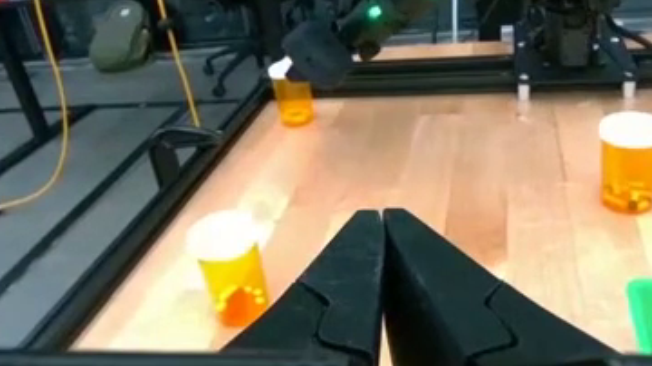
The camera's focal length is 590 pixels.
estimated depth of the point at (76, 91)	3.7 metres
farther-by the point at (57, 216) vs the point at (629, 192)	1.9 metres
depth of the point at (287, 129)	0.7 metres
